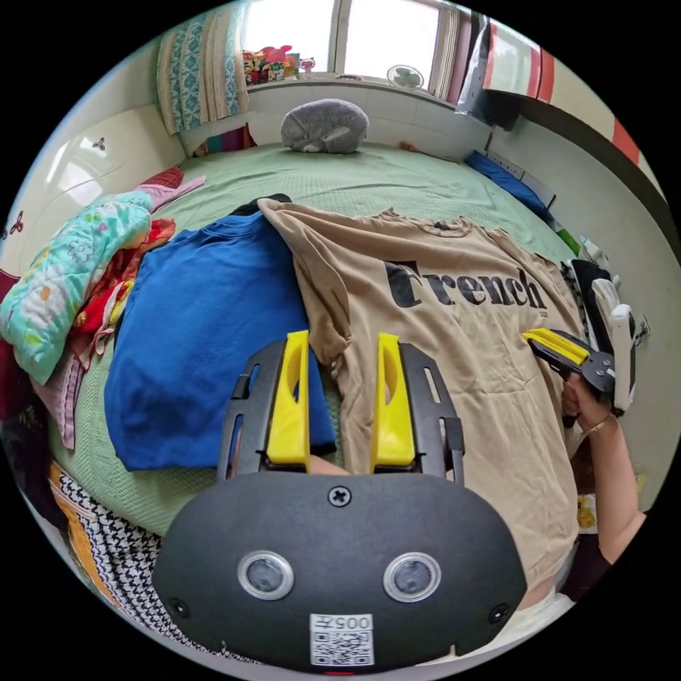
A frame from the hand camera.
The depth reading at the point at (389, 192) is 481 mm.
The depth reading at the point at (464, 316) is 287 mm.
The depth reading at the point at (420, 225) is 389 mm.
